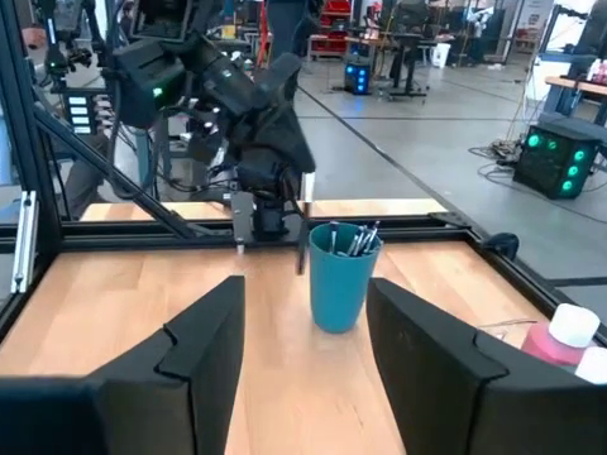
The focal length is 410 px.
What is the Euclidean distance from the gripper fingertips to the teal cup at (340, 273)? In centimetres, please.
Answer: 37.0
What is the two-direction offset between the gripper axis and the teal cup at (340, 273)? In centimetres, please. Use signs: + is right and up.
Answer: (6.7, -16.2)
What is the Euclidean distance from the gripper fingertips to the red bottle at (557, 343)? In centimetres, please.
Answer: 30.7
